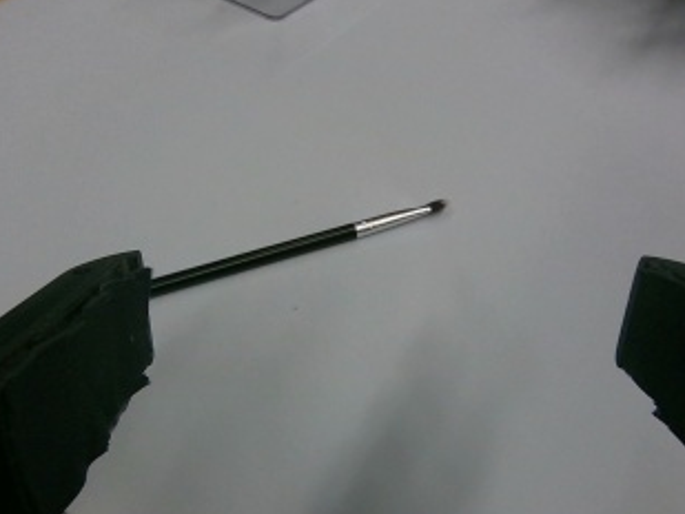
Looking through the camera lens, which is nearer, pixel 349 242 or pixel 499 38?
pixel 349 242

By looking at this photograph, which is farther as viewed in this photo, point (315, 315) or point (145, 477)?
point (315, 315)

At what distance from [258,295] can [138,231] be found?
0.227ft

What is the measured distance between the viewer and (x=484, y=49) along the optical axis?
0.345 metres

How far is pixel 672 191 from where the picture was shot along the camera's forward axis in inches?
10.69

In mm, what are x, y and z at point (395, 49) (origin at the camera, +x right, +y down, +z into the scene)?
(38, -146, 338)

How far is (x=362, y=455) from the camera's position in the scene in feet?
0.580

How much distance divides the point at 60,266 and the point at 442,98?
0.237m

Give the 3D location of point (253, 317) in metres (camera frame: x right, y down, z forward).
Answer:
(-0.038, 0.026, 0.207)

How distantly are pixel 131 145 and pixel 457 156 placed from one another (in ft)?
0.600

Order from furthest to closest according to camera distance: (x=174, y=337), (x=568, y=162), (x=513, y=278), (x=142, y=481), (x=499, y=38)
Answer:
(x=499, y=38) → (x=568, y=162) → (x=513, y=278) → (x=174, y=337) → (x=142, y=481)

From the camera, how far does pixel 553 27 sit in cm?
37.1

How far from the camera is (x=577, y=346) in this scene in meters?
0.209

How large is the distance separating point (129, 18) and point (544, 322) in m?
0.339

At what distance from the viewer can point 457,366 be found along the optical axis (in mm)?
200

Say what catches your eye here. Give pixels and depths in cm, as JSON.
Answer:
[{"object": "brush", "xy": [298, 244], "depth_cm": 22.8}]

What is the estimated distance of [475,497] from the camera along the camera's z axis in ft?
0.561

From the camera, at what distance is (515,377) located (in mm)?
199
